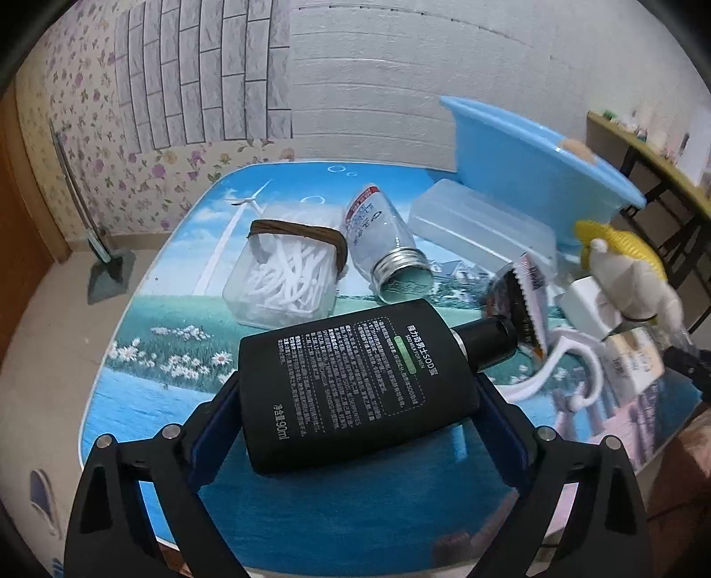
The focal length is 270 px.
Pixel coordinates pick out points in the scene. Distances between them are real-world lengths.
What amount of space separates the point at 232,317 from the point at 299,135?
0.709 m

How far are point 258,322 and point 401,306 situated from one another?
0.236 feet

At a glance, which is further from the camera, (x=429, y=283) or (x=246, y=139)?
(x=246, y=139)

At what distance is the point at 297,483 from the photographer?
9.0 cm

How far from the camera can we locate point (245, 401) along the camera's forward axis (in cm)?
8.8

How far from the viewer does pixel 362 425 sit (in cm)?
8.6

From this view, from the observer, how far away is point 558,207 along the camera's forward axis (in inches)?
6.89

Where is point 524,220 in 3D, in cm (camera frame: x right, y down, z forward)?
(13.1, -6.1, 17.9)

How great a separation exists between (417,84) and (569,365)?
28.22 inches

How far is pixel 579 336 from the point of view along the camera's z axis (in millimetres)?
121

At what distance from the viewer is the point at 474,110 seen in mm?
169

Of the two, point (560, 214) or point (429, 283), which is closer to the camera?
point (429, 283)

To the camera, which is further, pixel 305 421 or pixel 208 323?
pixel 208 323

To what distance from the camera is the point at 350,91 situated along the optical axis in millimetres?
563

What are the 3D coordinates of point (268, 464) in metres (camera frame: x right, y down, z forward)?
(-0.030, 0.057, 0.077)

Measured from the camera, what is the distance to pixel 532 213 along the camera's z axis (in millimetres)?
196

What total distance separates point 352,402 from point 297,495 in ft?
0.159
